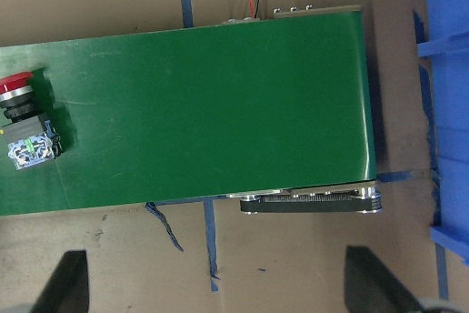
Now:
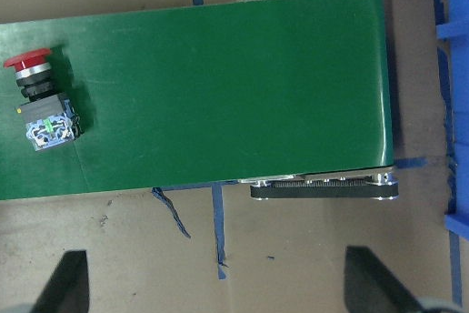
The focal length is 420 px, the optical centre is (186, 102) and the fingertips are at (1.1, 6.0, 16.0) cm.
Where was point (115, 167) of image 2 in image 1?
[94, 185]
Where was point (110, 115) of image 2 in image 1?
[89, 134]
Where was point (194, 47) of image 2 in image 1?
[170, 69]
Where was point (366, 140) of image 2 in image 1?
[350, 155]
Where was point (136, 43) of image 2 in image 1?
[114, 65]
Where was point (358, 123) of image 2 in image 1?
[341, 139]
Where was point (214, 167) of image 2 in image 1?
[190, 184]
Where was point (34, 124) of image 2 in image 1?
[16, 144]
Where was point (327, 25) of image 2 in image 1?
[309, 46]
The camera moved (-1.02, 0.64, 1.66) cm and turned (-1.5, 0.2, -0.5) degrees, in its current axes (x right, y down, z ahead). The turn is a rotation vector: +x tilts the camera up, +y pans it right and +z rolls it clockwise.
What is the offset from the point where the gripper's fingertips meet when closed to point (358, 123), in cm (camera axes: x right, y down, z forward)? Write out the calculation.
Match in image 1: (341, 139)
Lens distortion: small
Without the rotation = (341, 139) rotated by (1.5, -0.2, 0.5) degrees = (339, 129)
Parallax in x = 339 - 358 = -19 px
Pixels from centre = 339 - 186 = 153 px
Depth = (focal length * move right - pixels from centre * move ahead) / parallax = (420 * (-1.02) - 153 * 1.66) / (-19) = (-428.4 - 253.98) / (-19) = -682.38 / (-19) = 35.9 cm
Right of the camera = (x - centre x) * depth / focal length = (358 - 186) * 35.9 / 420 = 14.7 cm
Down from the camera = (y - centre y) * depth / focal length = (123 - 102) * 35.9 / 420 = 1.8 cm
From the fingertips = (right, down, depth) - fingertips = (14.7, 1.8, 35.9) - (1.1, 6.0, 16.0) = (13.6, -4.2, 19.9) cm
Would the fingertips close on that exact spot? no
